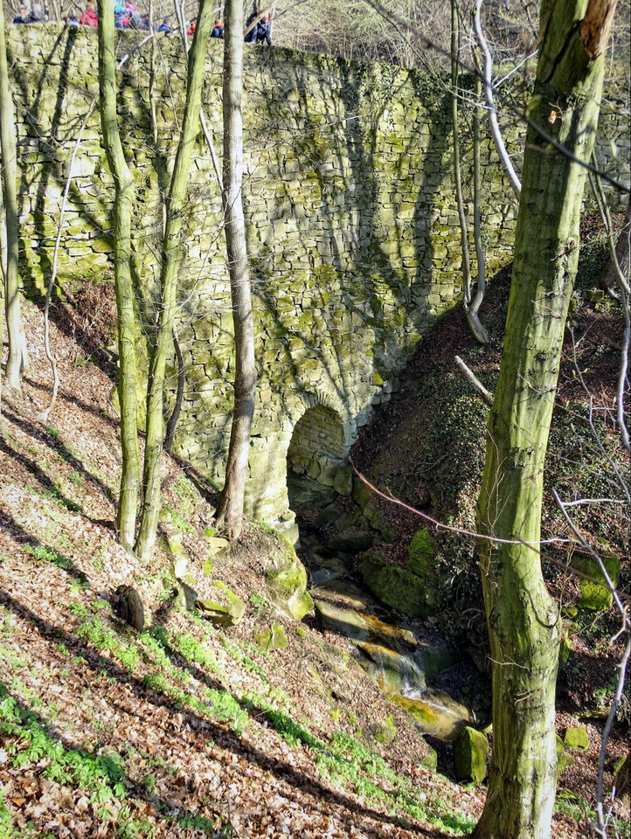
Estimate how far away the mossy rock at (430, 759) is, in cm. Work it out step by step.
Edge pixels: (429, 745), (429, 770)
Actual size ≈ 28.7 cm
Apparent size = 770 - 745 = 25 px
Focal length ≈ 570 px
Distance = focal length × actual size / apparent size = 570 × 28.7 / 25 = 654.4 cm
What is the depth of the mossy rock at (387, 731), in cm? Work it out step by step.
Edge pixels: (392, 716), (377, 741)
Actual size ≈ 34.1 cm
Apparent size = √((392 - 377)² + (741 - 716)²) = 29 px
Distance = focal length × actual size / apparent size = 570 × 34.1 / 29 = 670.2 cm
